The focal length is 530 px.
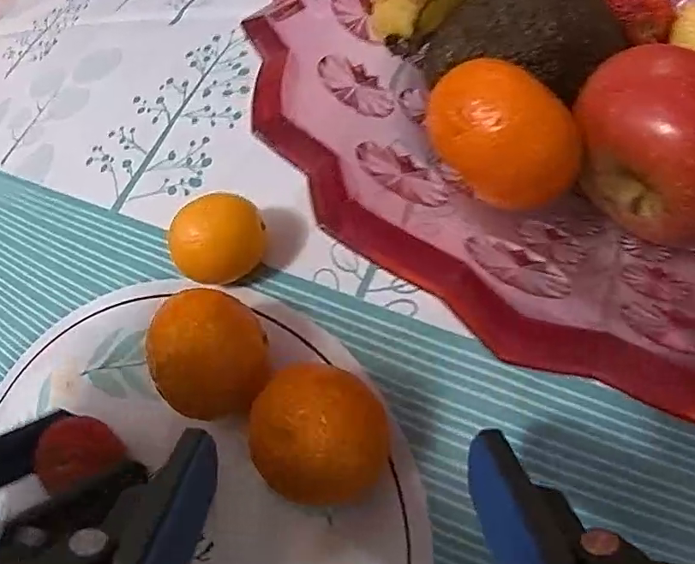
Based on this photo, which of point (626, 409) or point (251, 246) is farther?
point (251, 246)

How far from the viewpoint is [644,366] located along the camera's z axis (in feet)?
0.27

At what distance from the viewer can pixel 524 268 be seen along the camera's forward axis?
0.384 feet

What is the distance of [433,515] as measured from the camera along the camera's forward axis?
0.14 meters

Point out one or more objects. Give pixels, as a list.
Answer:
- pink glass dish (598, 329)

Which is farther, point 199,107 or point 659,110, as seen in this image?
point 199,107

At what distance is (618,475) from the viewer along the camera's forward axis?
13.4cm

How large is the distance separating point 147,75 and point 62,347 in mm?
166

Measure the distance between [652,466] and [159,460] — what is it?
6.39 inches

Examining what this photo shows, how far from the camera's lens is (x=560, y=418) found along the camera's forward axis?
5.74 inches

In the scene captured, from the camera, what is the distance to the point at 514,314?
0.300 feet

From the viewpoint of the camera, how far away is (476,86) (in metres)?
0.13

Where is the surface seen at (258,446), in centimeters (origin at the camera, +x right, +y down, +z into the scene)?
(-2.4, 4.4, 13.5)

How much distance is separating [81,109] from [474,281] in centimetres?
27.5

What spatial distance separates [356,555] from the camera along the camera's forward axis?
141 millimetres

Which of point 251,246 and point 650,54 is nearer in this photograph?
point 650,54

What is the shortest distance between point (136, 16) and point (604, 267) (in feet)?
1.11

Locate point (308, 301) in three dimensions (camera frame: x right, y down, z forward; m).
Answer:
(-0.013, 0.007, 0.182)
